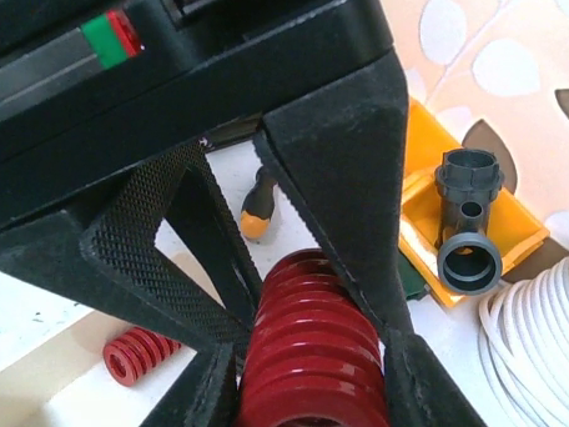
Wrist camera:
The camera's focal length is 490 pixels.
Tell me: the surface at <157, 79> or the surface at <559, 104>, which is nearer the camera?
surface at <157, 79>
how far away is the surface at <452, 294> from the camera in this shot
Give it in mm.
466
Work out how far the surface at <398, 216> is from the camera's viewpoint. Give it in mm.
83
Given 36 millimeters, is the surface at <358, 159> nearer the camera than that? Yes or no?
No
i need the depth for the surface at <125, 145>
Give it in mm.
72
Please tell me the depth of the surface at <452, 112> as seen from the camera. Give it in mm.
608
